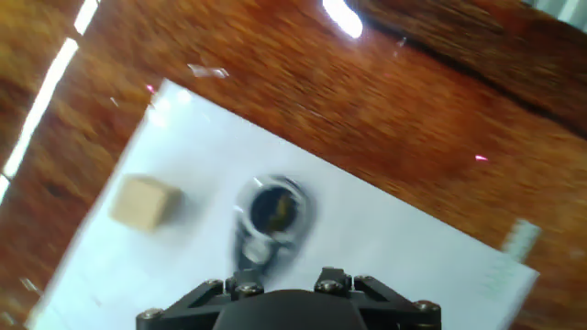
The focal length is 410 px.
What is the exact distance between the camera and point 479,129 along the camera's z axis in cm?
30.1

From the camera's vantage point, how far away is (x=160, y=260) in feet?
1.023

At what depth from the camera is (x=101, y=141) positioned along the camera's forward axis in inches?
12.36

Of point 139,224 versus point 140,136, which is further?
point 140,136

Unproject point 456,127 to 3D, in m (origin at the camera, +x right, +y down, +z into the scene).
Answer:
(0.116, -0.024, 0.301)

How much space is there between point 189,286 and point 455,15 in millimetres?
279

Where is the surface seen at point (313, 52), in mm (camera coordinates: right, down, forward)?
(12, -80, 306)

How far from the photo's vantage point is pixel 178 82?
0.311 meters

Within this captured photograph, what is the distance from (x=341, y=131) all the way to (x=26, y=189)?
0.798 ft

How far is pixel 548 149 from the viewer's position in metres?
0.299

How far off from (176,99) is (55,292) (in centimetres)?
17.3

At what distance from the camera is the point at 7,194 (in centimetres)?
31.7

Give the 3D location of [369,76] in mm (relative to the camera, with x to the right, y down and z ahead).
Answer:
(53, -62, 304)

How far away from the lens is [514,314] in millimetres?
300

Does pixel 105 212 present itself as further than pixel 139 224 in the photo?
Yes

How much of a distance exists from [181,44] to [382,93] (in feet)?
0.506

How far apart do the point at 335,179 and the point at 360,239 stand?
1.90 inches

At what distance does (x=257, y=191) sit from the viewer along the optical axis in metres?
0.308

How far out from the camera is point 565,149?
0.977ft

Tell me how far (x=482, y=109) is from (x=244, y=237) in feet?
0.648
